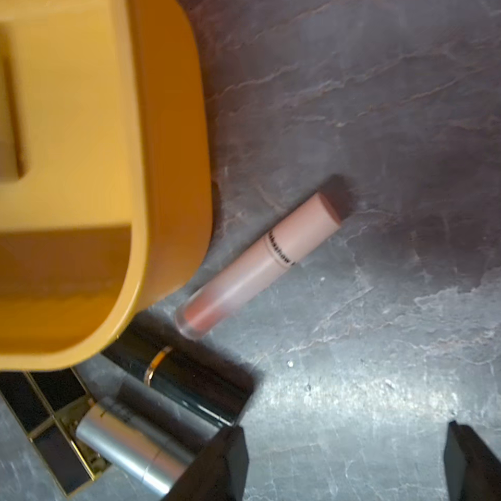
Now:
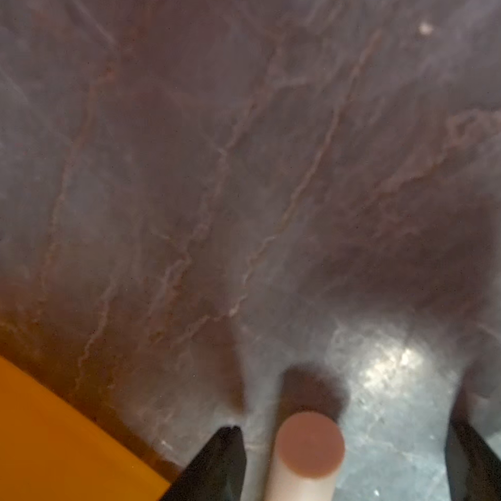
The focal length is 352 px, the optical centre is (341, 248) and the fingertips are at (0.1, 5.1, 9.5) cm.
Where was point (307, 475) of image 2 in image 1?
[328, 211]
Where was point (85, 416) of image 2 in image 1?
[206, 118]
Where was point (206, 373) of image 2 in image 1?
[294, 145]
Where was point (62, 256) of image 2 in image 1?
[282, 33]
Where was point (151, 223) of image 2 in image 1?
[342, 56]
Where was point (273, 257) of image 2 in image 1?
[382, 114]
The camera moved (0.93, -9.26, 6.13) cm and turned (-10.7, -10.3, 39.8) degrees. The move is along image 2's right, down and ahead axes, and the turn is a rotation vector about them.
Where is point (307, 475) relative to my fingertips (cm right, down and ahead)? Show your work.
Match in image 1: (328, 211)
Lens distortion: small
Without the rotation = (328, 211) rotated by (10.7, 10.3, -39.8) degrees = (343, 144)
Shift in y = 144 - 475 = -331 px
Pixels from centre = 144 - 248 = -104 px
Depth = (focal length · move down - pixels from centre · move ahead) / shift = (352 · (-9.26) - (-104) · 6.13) / (-331) = (-3259.52 - (-637.52)) / (-331) = -2622 / (-331) = 7.9 cm
Right of the camera ≈ -0.8 cm
Down from the camera ≈ 4.8 cm
Offset = (right, down, depth) - fingertips = (-0.8, 4.8, 7.9) - (0.1, 5.1, 9.5) = (-0.9, -0.3, -1.6) cm
Between the fingers? yes
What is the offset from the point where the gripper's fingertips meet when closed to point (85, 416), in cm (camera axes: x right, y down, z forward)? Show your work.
Match in image 1: (206, 118)
Lens distortion: small, but non-square pixels can throw off triangulation
Depth by eye ≈ 11.1 cm
Right of the camera ≈ -8.1 cm
Down from the camera ≈ 5.0 cm
Offset = (right, down, depth) - fingertips = (-8.1, 5.0, 11.1) - (0.1, 5.1, 9.5) = (-8.2, -0.1, 1.6) cm
Between the fingers? no
